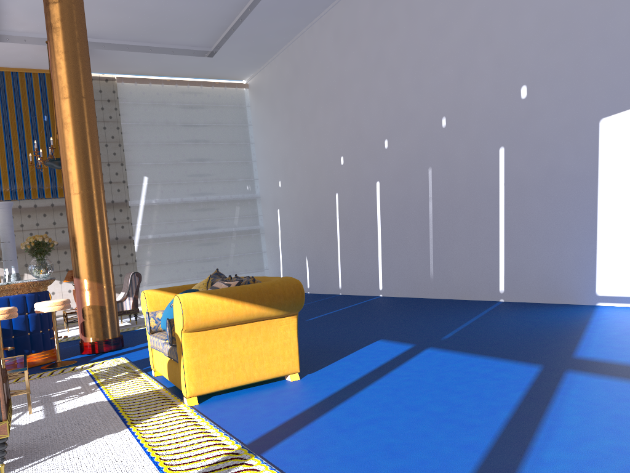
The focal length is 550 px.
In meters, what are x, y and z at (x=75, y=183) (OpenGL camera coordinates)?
(-3.27, 0.76, -7.12)

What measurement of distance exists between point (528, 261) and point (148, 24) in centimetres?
901

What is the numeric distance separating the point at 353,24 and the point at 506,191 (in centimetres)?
485

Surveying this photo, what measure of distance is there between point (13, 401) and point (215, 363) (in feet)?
6.91

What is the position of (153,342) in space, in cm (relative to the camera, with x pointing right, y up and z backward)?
(-158, -91, -497)

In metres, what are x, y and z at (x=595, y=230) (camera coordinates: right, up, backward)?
(3.16, 0.14, -6.41)

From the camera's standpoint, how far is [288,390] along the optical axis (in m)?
4.18

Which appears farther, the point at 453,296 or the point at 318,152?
the point at 318,152

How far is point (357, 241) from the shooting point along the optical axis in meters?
10.9

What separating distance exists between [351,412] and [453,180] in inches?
222

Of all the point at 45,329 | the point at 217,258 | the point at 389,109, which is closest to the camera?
the point at 45,329

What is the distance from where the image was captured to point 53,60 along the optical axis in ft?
23.5

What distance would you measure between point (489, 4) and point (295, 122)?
242 inches

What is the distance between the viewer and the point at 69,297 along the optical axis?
12.7m

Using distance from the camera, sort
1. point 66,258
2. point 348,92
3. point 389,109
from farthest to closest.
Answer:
1. point 66,258
2. point 348,92
3. point 389,109

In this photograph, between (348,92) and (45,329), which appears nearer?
(45,329)

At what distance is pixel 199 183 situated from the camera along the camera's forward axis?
14.2 meters

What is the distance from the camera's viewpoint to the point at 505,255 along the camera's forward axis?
765cm

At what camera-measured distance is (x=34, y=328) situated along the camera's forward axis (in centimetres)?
671

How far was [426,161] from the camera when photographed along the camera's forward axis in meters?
8.90

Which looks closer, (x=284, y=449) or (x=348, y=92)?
(x=284, y=449)

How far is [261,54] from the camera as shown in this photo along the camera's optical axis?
13199mm

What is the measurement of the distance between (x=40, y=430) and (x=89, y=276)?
11.8ft
